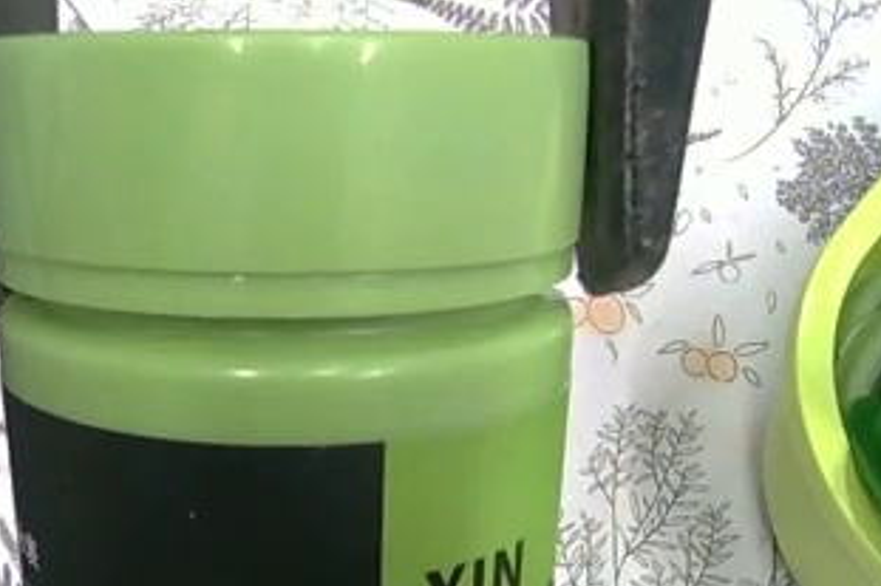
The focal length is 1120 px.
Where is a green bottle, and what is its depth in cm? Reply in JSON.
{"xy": [281, 250], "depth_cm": 7.2}
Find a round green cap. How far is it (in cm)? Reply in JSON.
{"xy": [168, 174], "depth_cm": 7.2}
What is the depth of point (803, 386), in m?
0.23
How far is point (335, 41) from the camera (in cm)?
6.9
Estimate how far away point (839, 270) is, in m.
0.24
